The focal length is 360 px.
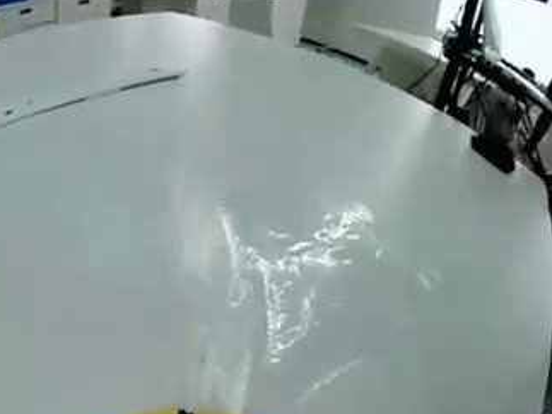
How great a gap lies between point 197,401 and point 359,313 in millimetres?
122

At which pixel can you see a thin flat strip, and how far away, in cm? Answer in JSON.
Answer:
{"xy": [86, 96], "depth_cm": 41.4}

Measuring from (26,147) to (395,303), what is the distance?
0.364m

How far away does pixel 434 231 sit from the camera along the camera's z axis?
0.337 metres

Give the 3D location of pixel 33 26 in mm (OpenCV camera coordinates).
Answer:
(-1205, -1022, 1457)

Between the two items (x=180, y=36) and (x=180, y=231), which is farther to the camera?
(x=180, y=36)

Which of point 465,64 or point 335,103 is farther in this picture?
point 465,64

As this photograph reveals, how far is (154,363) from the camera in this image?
0.562ft

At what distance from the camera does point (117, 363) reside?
0.164m

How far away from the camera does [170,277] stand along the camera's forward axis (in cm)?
22.0

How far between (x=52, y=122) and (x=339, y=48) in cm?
421.0

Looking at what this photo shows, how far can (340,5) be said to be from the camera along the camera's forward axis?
3.759 m

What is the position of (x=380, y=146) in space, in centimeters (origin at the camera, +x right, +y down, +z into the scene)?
(14.0, -8.0, 46.4)

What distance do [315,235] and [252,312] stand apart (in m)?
0.094

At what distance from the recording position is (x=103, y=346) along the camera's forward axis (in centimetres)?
17.0

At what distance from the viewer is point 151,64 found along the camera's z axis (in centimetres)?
55.8

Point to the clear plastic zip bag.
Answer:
(299, 274)

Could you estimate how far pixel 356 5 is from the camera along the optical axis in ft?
11.980
